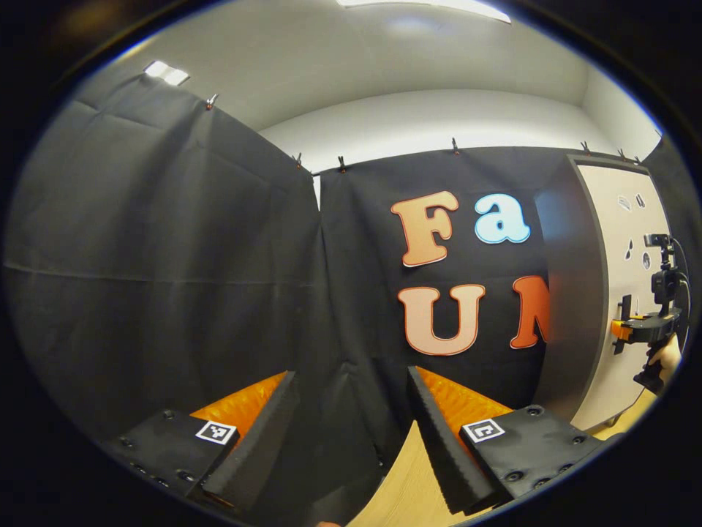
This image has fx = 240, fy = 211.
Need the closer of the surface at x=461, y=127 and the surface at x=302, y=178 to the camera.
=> surface at x=302, y=178
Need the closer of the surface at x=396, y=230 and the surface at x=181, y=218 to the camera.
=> surface at x=181, y=218
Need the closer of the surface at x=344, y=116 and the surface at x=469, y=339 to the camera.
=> surface at x=469, y=339
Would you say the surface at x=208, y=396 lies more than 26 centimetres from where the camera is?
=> Yes
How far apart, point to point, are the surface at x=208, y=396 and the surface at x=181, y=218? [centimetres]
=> 47.7
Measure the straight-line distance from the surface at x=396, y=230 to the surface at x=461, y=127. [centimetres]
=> 138.2
